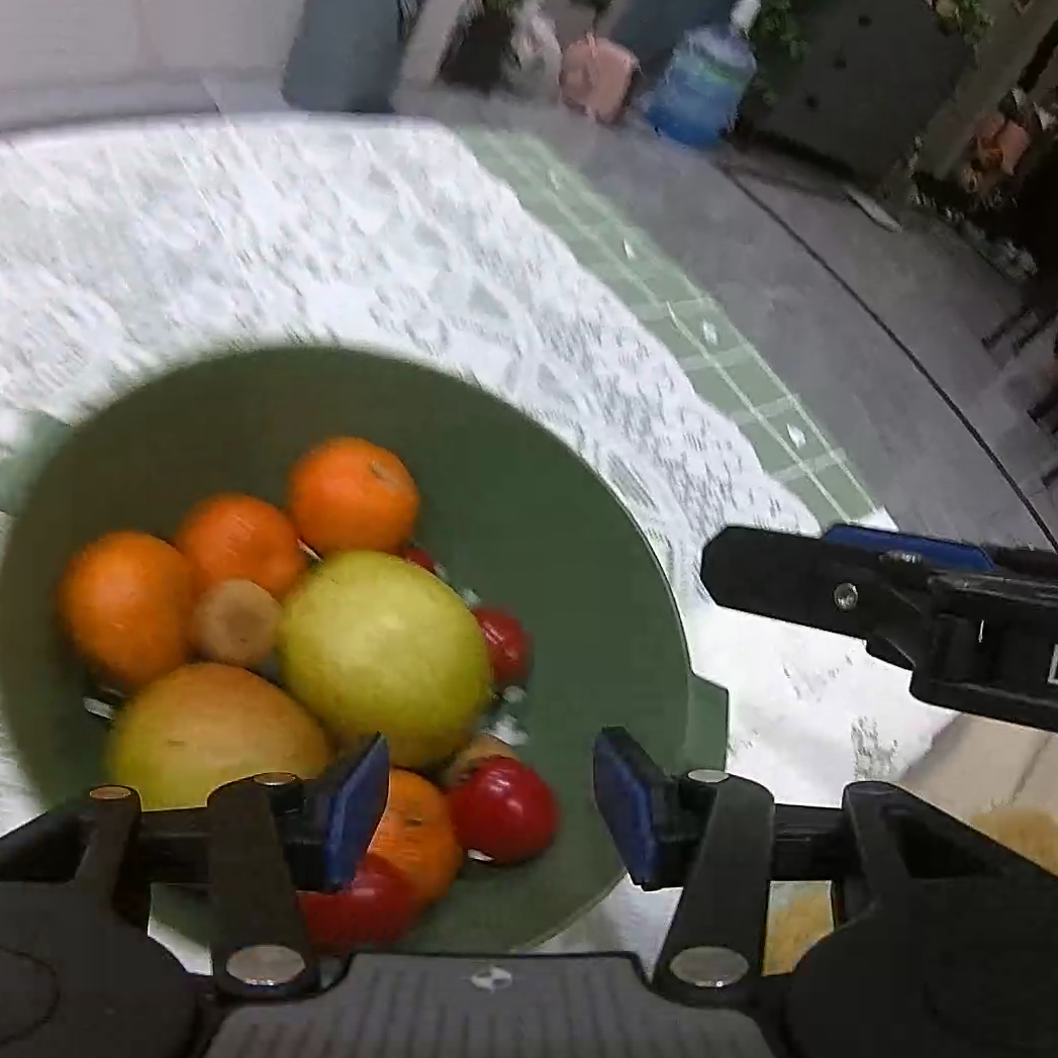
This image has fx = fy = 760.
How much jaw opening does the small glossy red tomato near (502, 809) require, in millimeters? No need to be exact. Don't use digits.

Thirty millimetres.

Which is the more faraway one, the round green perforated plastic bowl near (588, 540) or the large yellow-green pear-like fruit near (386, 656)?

The round green perforated plastic bowl.

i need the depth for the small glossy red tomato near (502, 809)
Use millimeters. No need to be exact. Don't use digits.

Two hundred twelve millimetres.

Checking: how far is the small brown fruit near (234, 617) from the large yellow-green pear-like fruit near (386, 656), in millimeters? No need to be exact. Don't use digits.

Forty-seven millimetres.

